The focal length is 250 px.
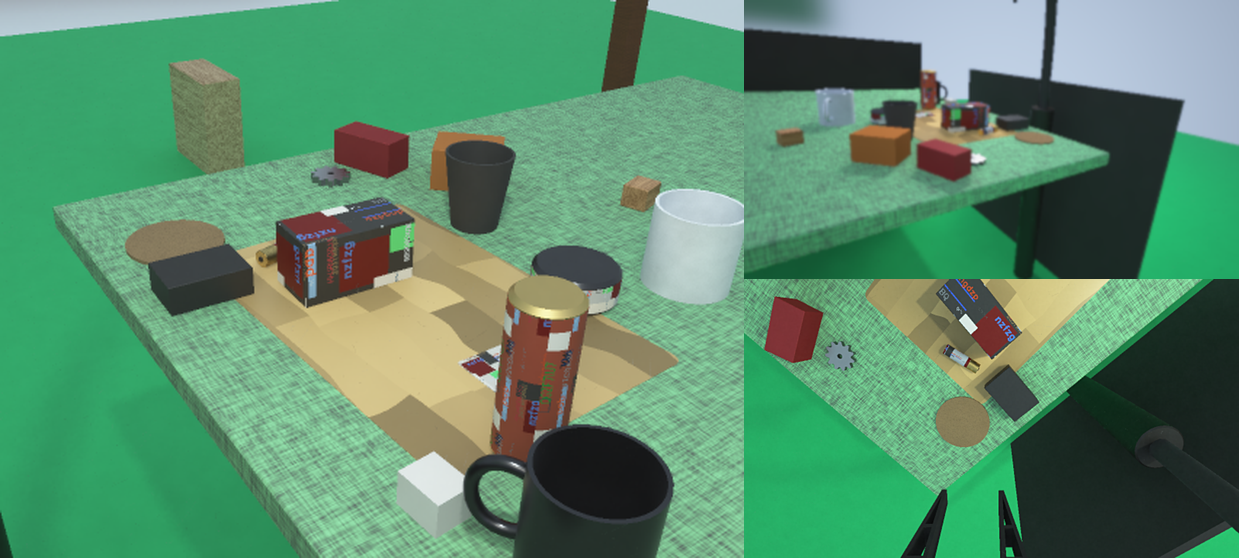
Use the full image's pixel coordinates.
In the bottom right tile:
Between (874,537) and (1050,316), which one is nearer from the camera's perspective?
(1050,316)

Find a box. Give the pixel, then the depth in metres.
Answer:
(979, 314), 0.360 metres

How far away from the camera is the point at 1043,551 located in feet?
2.125

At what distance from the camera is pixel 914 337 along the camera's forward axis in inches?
17.16

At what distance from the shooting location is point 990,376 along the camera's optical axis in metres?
0.457

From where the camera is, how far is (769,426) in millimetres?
1320

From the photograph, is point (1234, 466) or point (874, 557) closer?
point (1234, 466)

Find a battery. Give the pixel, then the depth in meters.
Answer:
[961, 359], 0.429 meters

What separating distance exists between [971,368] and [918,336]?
10.7 centimetres

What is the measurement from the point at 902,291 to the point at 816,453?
131.3 cm

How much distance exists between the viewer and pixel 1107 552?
0.527 m

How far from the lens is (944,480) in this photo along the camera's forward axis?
0.537m

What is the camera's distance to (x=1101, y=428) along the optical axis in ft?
2.799

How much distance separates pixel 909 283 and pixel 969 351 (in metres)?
0.140

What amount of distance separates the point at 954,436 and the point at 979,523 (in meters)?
1.188

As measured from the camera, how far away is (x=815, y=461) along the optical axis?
138.9cm

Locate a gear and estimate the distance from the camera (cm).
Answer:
[845,354], 43.9 cm

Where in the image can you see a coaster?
[962,422]

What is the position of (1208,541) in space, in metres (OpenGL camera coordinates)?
(1.316, -0.743, -1.537)

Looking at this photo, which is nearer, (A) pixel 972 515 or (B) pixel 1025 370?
(B) pixel 1025 370

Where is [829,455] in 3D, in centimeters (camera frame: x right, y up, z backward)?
(-87.4, -19.9, -137.3)
